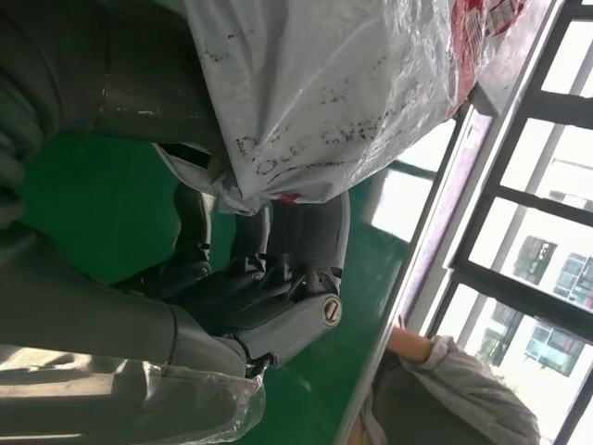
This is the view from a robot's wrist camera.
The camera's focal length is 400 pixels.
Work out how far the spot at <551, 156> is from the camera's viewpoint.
9 ft.
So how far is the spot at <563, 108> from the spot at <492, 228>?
3 ft.
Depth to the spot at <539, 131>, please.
9 ft.
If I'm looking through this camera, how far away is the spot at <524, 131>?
9 ft.
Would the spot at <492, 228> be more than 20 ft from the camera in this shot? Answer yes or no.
No.
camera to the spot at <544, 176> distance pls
9 ft.
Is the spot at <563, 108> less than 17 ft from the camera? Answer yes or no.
Yes.
